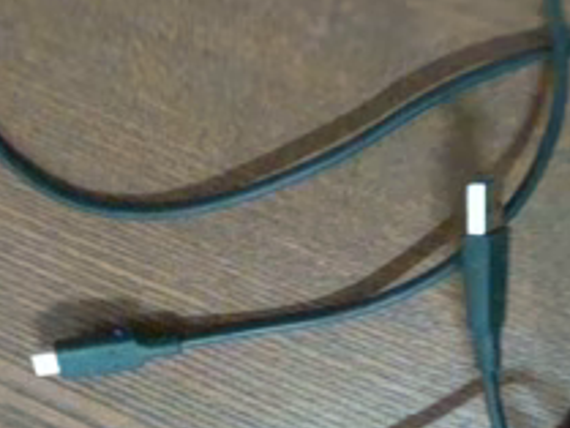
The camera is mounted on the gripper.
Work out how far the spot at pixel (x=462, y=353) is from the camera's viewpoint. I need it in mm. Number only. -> 251
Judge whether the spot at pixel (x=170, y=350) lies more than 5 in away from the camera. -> yes
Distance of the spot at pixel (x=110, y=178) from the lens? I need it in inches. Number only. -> 9.8
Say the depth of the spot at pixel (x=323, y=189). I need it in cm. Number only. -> 24.7
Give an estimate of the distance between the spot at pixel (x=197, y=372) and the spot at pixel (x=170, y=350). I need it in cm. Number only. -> 1.1
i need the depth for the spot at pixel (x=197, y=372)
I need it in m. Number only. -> 0.252
